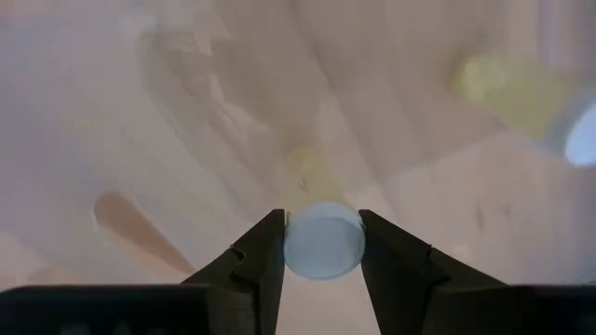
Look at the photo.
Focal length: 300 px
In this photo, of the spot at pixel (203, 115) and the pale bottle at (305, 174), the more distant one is the pale bottle at (305, 174).
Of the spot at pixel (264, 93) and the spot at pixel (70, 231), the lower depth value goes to the spot at pixel (264, 93).
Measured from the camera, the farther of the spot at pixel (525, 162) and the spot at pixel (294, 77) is the spot at pixel (525, 162).
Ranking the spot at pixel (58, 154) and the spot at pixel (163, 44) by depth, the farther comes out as the spot at pixel (58, 154).
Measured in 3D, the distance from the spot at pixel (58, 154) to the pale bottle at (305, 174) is 123 mm.
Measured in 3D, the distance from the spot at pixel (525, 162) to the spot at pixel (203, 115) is 189 mm.
